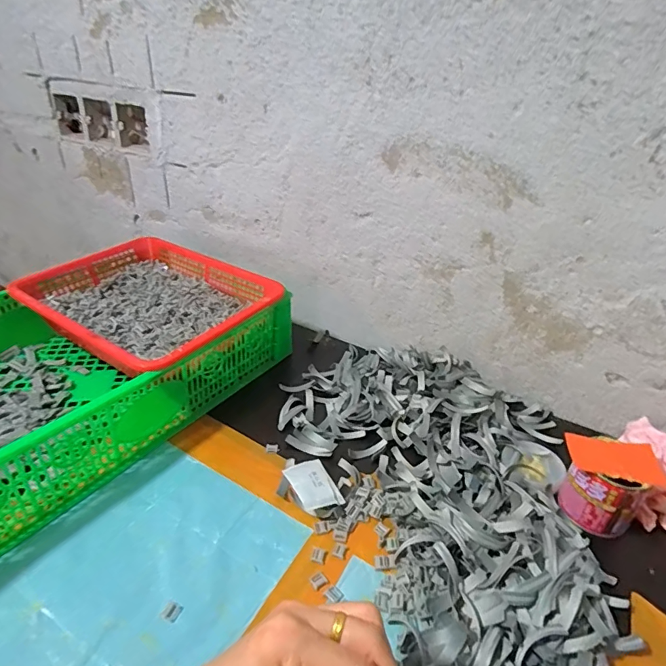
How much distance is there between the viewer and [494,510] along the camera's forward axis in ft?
1.437

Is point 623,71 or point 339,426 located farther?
point 339,426

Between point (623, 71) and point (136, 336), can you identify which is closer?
point (623, 71)

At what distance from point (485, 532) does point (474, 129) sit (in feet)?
1.356

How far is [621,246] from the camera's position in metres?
0.478

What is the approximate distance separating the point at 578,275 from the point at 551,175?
11.5 centimetres

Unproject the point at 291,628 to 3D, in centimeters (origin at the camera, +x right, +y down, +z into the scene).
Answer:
(-2.2, 15.3, 23.6)

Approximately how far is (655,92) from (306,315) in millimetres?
504

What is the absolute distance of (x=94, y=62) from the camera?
750 mm

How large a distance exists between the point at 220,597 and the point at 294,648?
0.545ft

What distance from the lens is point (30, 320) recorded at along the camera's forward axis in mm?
605

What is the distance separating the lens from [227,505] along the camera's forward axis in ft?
1.447

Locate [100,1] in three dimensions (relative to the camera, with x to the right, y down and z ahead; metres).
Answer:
(-0.346, -0.494, 0.678)

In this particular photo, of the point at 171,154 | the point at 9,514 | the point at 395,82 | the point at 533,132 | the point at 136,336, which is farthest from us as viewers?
the point at 171,154

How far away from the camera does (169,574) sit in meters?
0.380

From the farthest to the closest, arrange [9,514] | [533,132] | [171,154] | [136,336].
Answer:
[171,154], [136,336], [533,132], [9,514]

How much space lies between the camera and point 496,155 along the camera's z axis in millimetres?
501

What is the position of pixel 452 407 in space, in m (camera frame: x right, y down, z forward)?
(0.141, 0.088, 0.540)

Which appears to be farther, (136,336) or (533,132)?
(136,336)

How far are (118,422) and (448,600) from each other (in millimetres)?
341

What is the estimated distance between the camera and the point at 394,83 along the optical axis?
1.721 feet

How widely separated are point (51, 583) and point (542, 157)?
602 mm

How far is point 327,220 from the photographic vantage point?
64.5 centimetres
